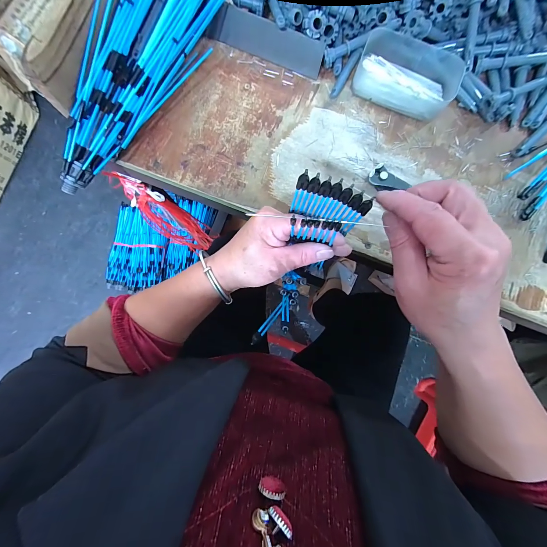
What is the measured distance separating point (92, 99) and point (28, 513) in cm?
34.8

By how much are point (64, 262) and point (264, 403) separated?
1.277 meters

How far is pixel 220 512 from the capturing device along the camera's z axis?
131mm

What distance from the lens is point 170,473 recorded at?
0.131 metres

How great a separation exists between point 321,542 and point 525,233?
399mm

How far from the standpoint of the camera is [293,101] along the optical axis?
33.9 cm

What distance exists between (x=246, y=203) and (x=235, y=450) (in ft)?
0.826

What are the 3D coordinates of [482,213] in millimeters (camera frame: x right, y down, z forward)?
(125, -36, 159)

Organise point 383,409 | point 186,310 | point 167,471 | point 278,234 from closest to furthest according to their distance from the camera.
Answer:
1. point 167,471
2. point 278,234
3. point 186,310
4. point 383,409

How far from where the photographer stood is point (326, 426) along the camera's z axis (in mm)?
206

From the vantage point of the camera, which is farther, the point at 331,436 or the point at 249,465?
the point at 331,436

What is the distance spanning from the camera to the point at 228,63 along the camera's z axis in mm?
342

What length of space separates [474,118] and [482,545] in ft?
1.406

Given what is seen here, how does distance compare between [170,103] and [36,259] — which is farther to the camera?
[36,259]

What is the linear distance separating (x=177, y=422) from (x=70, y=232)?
1.295 m

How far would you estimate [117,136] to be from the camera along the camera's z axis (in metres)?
0.305

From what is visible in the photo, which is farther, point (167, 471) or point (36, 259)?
point (36, 259)

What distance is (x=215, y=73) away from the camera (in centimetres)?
34.0

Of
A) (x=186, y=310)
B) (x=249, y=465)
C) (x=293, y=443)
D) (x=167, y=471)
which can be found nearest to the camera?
(x=167, y=471)

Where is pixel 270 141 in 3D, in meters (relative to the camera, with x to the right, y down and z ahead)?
(-0.003, -0.165, 0.331)

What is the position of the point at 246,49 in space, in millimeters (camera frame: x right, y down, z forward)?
(-36, -293, 348)

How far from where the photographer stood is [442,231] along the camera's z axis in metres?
0.153

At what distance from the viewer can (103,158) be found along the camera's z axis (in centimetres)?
30.9
